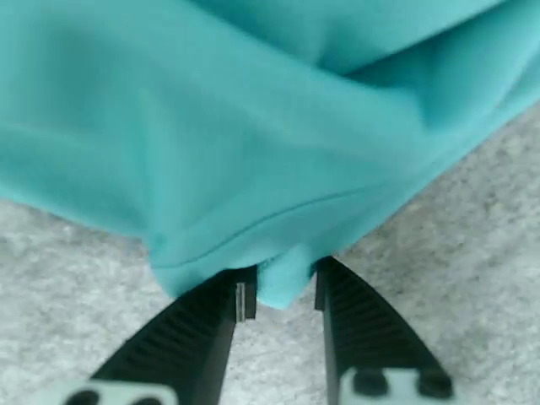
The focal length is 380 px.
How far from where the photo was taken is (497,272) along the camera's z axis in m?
0.139

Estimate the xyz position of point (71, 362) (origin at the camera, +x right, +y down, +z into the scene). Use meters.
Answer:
(-0.068, 0.055, 0.131)

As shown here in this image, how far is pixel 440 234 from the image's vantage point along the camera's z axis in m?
0.121

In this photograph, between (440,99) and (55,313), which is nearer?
(440,99)

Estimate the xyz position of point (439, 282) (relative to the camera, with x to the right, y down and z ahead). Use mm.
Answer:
(61, 28, 137)

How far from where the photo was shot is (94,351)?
13.0cm

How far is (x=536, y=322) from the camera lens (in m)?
0.167

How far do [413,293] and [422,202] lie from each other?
42mm

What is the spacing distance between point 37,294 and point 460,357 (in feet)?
0.564

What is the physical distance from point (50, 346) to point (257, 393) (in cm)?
8.8

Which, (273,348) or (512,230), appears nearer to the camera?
(512,230)

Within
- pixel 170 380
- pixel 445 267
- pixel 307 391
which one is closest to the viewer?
pixel 170 380

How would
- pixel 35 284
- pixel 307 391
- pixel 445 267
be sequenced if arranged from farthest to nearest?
pixel 307 391, pixel 445 267, pixel 35 284

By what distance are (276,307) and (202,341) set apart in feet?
0.132

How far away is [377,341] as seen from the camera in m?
0.088

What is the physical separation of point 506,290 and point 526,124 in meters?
0.075

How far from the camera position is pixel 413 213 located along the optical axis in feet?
0.381

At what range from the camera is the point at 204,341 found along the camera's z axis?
3.59 inches

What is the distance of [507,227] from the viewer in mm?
123

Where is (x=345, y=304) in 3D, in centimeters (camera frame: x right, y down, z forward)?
(2.0, 2.7, 10.2)

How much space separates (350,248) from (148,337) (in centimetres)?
6.3

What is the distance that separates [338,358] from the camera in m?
0.083

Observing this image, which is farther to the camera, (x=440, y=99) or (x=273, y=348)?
(x=273, y=348)
